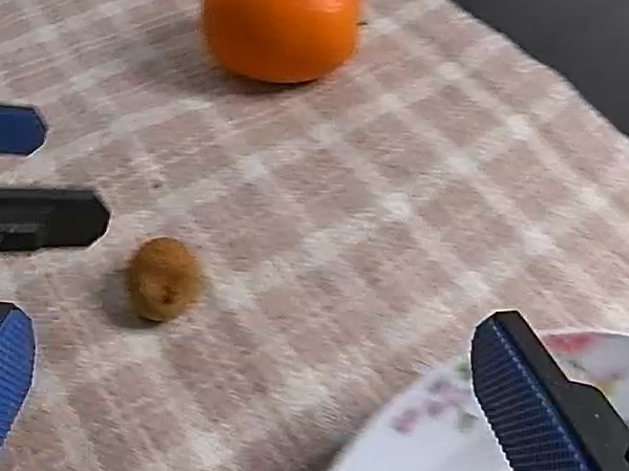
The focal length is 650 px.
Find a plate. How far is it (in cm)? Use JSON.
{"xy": [427, 453], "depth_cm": 17.2}
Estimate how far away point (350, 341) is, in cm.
22.3
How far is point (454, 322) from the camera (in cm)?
22.5
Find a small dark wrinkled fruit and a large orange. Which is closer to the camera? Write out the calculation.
Small dark wrinkled fruit: at (165, 278), depth ≈ 22.2 cm
Large orange: at (281, 18), depth ≈ 28.2 cm
Depths: 22.2 < 28.2
Closer: small dark wrinkled fruit
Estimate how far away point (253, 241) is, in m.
0.254
